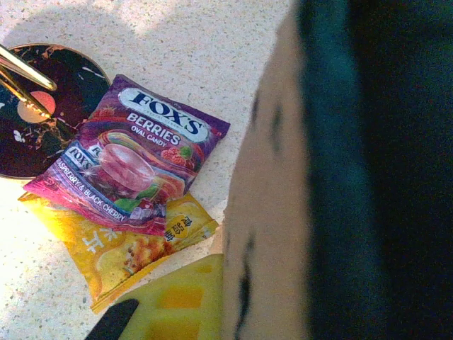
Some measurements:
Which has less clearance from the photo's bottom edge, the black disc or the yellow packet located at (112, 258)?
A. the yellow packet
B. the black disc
A. the yellow packet
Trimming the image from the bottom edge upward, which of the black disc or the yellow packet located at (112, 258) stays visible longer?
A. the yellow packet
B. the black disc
B. the black disc
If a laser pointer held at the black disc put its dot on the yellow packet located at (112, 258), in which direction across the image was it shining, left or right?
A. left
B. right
B. right
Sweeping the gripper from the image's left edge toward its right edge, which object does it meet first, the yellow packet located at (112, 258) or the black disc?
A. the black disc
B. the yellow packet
A. the black disc
